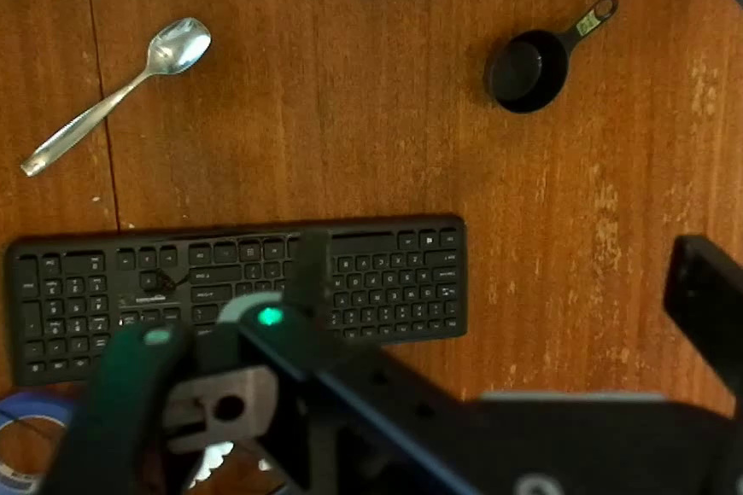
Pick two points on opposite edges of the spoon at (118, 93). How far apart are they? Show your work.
Actual span ~ 20.8 cm
Edge pixels: (23, 170), (204, 25)
Apparent span = sqrt((204 - 23)**2 + (170 - 25)**2) = 232 px
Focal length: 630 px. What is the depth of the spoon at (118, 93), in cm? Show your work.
Distance from the camera = focal length * actual span / apparent span = 630 * 20.8 / 232 = 56.5 cm
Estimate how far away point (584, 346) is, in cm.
77.5
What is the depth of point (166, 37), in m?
0.559
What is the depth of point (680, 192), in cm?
76.6
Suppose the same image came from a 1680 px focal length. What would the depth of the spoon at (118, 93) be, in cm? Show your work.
Distance from the camera = focal length * actual span / apparent span = 1680 * 20.8 / 232 = 150.6 cm
